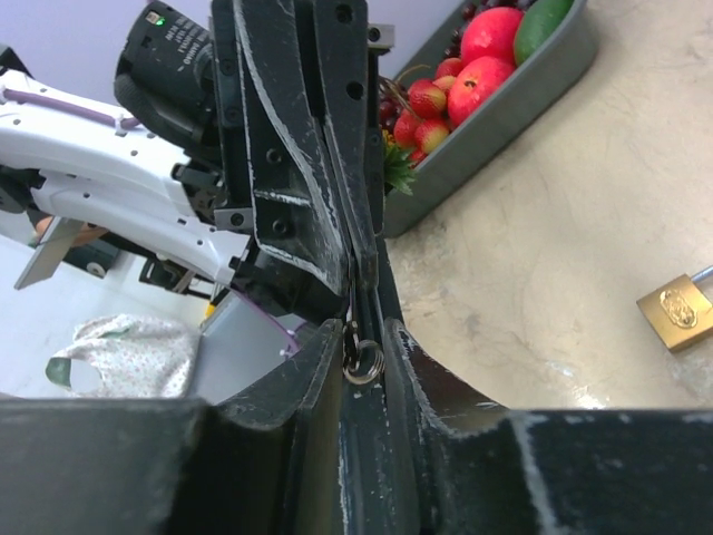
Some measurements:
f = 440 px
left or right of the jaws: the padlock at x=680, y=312 right
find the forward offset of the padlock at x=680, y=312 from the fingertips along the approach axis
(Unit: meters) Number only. 0.058
